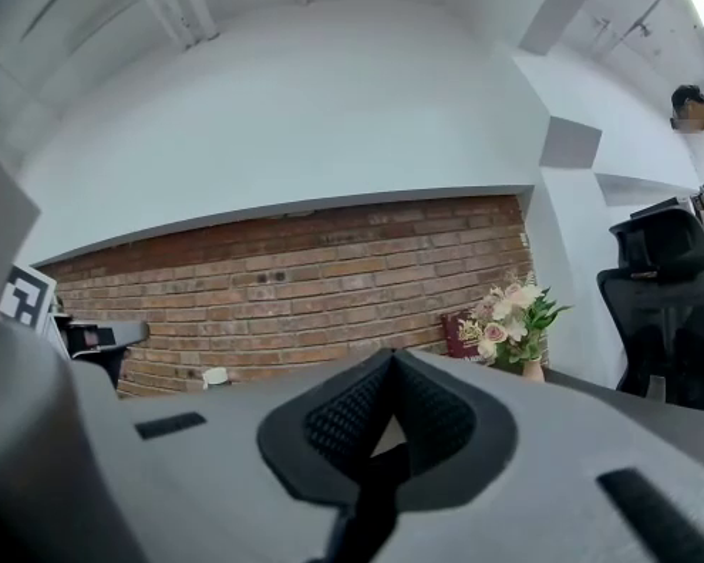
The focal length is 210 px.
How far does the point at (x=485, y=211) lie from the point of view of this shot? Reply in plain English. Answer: 774 millimeters from the camera.
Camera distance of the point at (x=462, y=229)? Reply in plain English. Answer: Maybe 778 millimeters.
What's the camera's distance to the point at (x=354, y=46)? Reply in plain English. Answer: Maybe 718 millimeters.
